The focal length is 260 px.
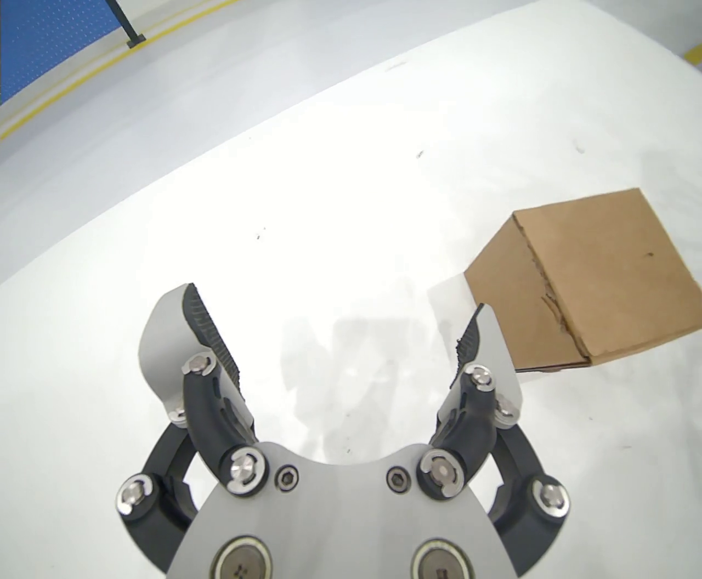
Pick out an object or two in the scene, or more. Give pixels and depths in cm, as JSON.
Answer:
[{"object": "carton", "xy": [598, 274], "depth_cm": 11.8}]

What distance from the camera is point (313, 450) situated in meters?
0.177

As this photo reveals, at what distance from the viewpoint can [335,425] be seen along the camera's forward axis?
0.594 ft

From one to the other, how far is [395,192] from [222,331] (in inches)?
7.62

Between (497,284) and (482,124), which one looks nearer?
(497,284)

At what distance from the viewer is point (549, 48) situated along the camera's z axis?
0.298 meters

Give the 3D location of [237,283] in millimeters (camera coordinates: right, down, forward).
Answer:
(-89, -11, 223)

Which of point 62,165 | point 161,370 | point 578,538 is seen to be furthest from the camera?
point 62,165

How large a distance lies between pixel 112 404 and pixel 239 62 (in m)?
1.872

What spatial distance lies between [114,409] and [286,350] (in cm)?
14.3

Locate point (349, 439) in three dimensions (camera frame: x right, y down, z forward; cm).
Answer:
(0.5, 9.7, 17.7)

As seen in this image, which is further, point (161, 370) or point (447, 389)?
point (447, 389)

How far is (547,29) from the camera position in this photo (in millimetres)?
313

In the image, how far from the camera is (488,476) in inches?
6.43

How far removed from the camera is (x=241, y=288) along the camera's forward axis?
221 millimetres

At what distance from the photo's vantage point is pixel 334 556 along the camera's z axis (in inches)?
1.87

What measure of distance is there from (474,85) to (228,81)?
5.173ft

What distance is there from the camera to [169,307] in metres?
0.078
